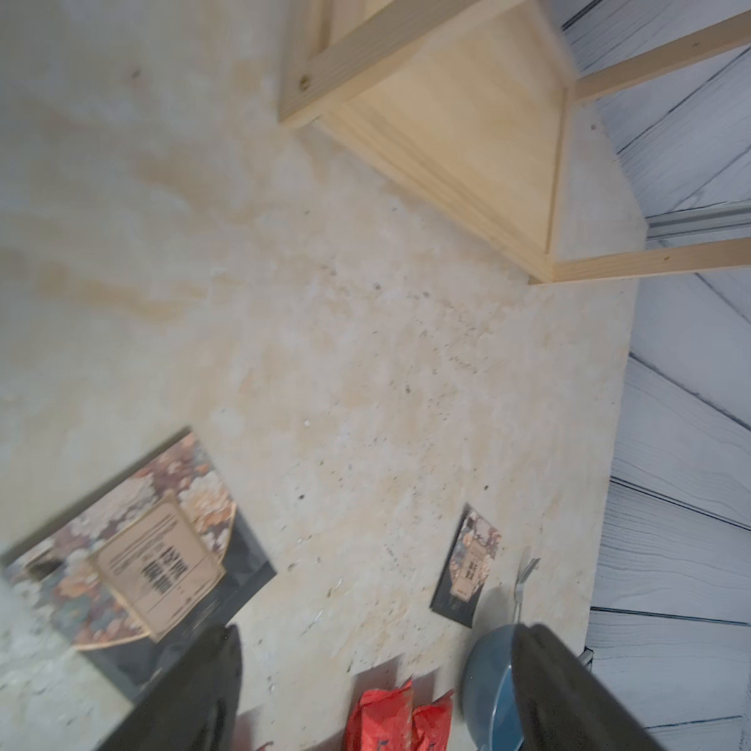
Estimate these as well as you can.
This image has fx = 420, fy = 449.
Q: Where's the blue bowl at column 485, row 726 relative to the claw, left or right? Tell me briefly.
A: Right, that's it.
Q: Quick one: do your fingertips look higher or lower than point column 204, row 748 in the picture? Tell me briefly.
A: In the picture, the fingertips appear higher than point column 204, row 748.
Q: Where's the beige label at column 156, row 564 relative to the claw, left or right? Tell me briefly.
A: Left, that's it.
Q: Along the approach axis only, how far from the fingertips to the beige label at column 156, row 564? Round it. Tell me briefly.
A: Approximately 3 inches.
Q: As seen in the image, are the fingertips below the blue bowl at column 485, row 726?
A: No.
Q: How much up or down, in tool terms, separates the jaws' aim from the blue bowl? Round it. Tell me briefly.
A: Go 12 inches down.
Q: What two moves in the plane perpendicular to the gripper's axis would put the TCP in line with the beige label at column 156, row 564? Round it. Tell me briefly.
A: Move 4 inches left and 2 inches down.
